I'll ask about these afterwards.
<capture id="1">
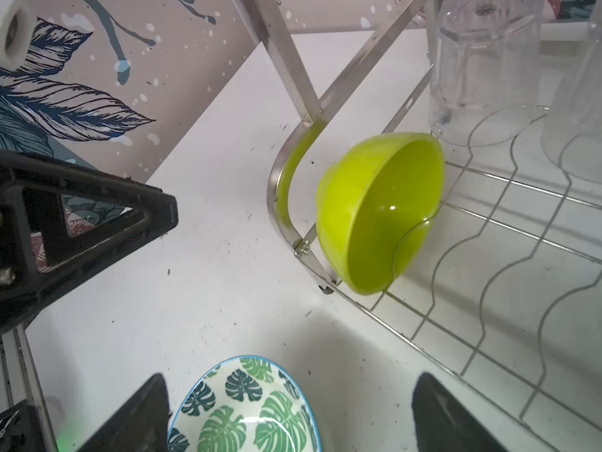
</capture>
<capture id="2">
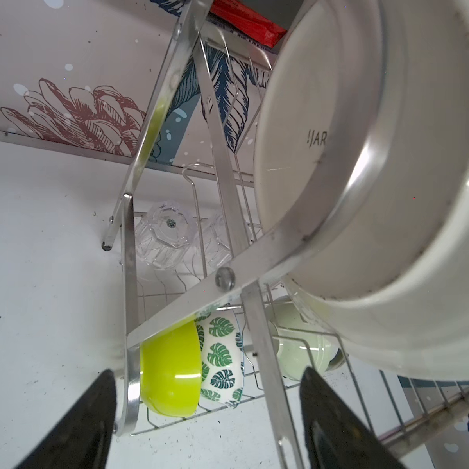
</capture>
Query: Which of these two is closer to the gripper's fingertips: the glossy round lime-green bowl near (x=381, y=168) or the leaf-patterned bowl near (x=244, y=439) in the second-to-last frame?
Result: glossy round lime-green bowl
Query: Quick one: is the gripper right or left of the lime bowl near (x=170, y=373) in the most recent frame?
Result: right
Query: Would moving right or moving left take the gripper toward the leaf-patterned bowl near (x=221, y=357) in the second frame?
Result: right
